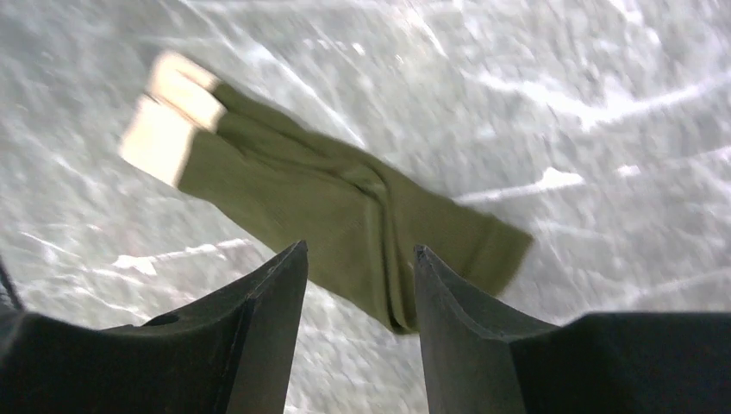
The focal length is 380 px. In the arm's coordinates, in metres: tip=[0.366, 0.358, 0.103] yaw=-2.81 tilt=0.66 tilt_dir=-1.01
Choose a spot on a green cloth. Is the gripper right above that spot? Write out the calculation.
Green cloth: pixel (293, 183)
Spot straight below the gripper: (387, 205)
Offset right in the picture ≈ -0.058 m
Offset up in the picture ≈ 0.013 m
Picture right, in the arm's axes = (cos(yaw), sin(yaw)) = (cos(-2.81), sin(-2.81)) = (-0.946, -0.326)
Picture up, in the arm's axes = (-sin(yaw), cos(yaw)) = (0.326, -0.946)
Move = offset right * picture right + offset up * picture up = -0.058 * (-0.946, -0.326) + 0.013 * (0.326, -0.946) = (0.059, 0.007) m
Goal = tip + move = (0.366, 0.358) + (0.059, 0.007) = (0.425, 0.365) m
Length of the move = sqrt(0.059^2 + 0.007^2) = 0.059 m
Lined up (within 0.02 m)? 0.059 >= 0.02, so no
